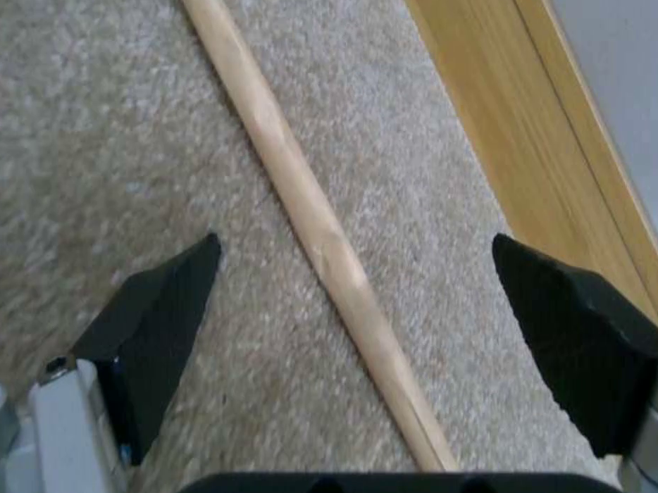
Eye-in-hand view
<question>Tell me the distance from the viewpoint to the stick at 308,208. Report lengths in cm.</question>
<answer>15 centimeters</answer>
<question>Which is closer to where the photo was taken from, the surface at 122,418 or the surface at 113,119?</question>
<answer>the surface at 122,418</answer>
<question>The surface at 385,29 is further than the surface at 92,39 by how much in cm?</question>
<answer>17 centimeters</answer>
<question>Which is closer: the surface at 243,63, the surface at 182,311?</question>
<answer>the surface at 182,311</answer>
